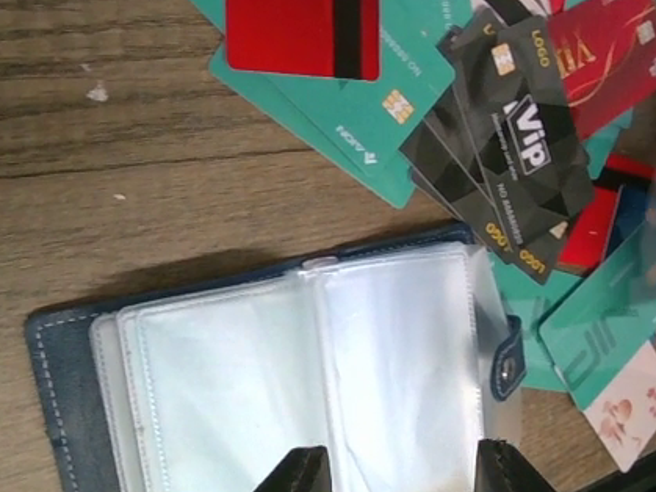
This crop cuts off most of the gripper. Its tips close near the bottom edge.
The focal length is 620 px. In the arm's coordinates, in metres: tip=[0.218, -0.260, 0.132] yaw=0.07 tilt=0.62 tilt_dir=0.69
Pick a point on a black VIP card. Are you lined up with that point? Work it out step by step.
Black VIP card: at (531, 154)
Spot straight below the gripper: (226, 345)
Error right in the picture: about 0.133 m
Error up in the picture: about 0.063 m
Picture right, in the arm's axes = (cos(yaw), sin(yaw)) = (cos(0.07), sin(0.07)) = (0.998, 0.070)
Picture up, in the arm's axes = (-sin(yaw), cos(yaw)) = (-0.070, 0.998)
Move = error right * picture right + error up * picture up = 0.133 * (0.998, 0.070) + 0.063 * (-0.070, 0.998) = (0.128, 0.072) m
Goal = tip + move = (0.218, -0.260) + (0.128, 0.072) = (0.346, -0.188) m
Distance to move = sqrt(0.128^2 + 0.072^2) = 0.147 m
Lined up (within 0.02 m)? 0.147 >= 0.02, so no
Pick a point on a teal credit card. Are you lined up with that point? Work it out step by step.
Teal credit card: at (611, 315)
Spot straight below the gripper: (226, 345)
Error right in the picture: about 0.188 m
Error up in the picture: about -0.012 m, ignoring height (the point only appears above the landing spot because of the viewpoint)
Picture right, in the arm's axes = (cos(yaw), sin(yaw)) = (cos(0.07), sin(0.07)) = (0.998, 0.070)
Picture up, in the arm's axes = (-sin(yaw), cos(yaw)) = (-0.070, 0.998)
Move = error right * picture right + error up * picture up = 0.188 * (0.998, 0.070) + (-0.012) * (-0.070, 0.998) = (0.188, 0.001) m
Goal = tip + move = (0.218, -0.260) + (0.188, 0.001) = (0.406, -0.259) m
Distance to move = sqrt(0.188^2 + 0.001^2) = 0.188 m
Lined up (within 0.02 m)? 0.188 >= 0.02, so no
